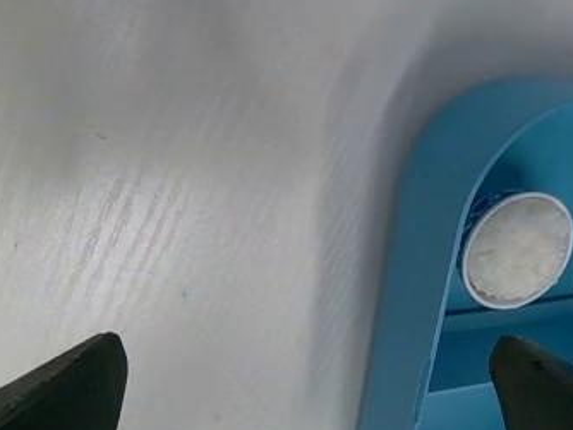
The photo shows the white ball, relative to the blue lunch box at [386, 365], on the right.
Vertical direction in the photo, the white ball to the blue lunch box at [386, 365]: down.
